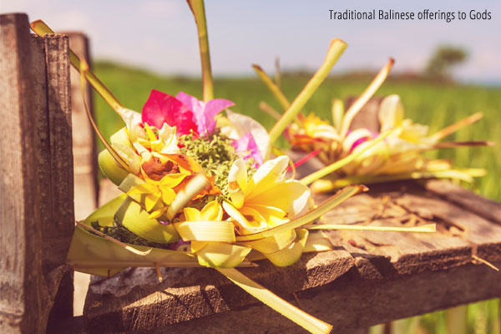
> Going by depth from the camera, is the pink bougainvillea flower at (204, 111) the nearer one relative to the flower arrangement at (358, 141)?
Yes.
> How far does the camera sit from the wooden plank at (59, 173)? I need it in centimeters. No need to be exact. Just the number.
45
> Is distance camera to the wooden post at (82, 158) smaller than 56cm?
No.
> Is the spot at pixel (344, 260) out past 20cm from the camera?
Yes.
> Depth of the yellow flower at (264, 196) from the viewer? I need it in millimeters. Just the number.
464
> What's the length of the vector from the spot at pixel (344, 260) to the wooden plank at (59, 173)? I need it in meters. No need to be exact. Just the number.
0.23
